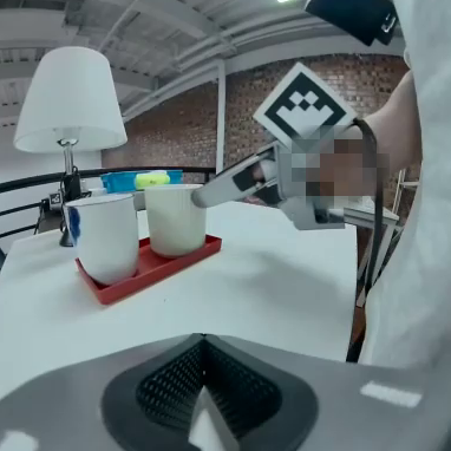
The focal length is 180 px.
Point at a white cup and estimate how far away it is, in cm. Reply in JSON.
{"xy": [176, 221], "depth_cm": 22.8}
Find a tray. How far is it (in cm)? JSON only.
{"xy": [163, 266], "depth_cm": 20.9}
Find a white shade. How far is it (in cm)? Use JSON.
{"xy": [72, 102], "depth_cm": 19.1}
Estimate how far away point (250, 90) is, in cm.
196.0
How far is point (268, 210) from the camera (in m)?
0.612
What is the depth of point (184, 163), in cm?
319.5
